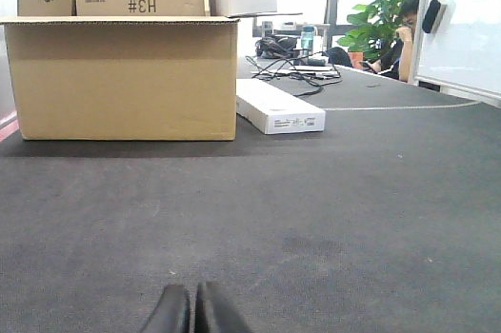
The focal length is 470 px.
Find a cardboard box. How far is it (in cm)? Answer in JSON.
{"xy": [94, 77], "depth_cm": 94.3}
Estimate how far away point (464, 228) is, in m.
0.58
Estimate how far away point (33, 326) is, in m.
0.41
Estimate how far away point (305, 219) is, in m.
0.61
